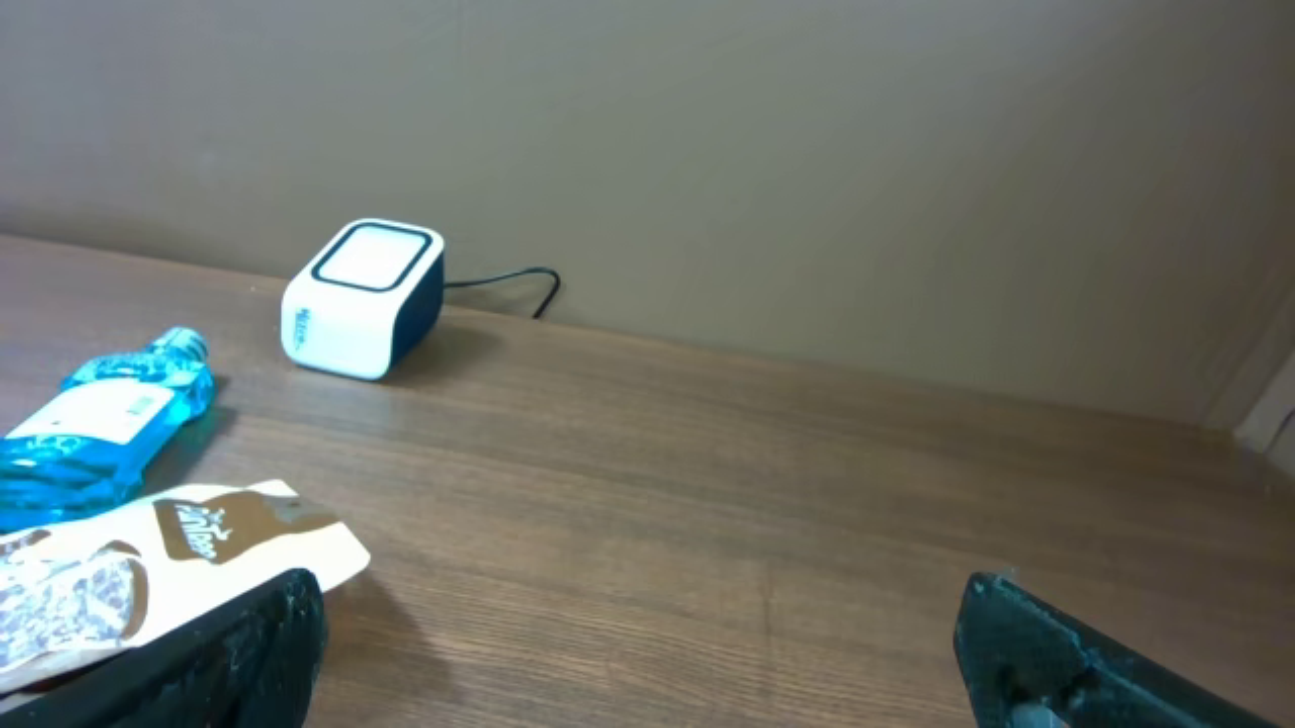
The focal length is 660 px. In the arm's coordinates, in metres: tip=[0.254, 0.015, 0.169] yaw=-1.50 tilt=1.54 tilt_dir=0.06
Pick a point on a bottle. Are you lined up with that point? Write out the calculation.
Bottle: pixel (83, 445)
Going straight down, the gripper lands: below the image
Gap right in the image: about -0.264 m
Gap up in the image: about 0.206 m
Image right, in the arm's axes = (cos(yaw), sin(yaw)) = (cos(-1.50), sin(-1.50)) = (0.071, -0.997)
Image up, in the arm's axes = (-sin(yaw), cos(yaw)) = (0.997, 0.071)
Move = gap right * image right + gap up * image up = -0.264 * (0.071, -0.997) + 0.206 * (0.997, 0.071) = (0.187, 0.278) m
Target = tip + move = (0.254, 0.015) + (0.187, 0.278) = (0.441, 0.293) m
Length of the move = sqrt(0.187^2 + 0.278^2) = 0.335 m
Lined up (within 0.02 m)? 0.335 >= 0.02, so no
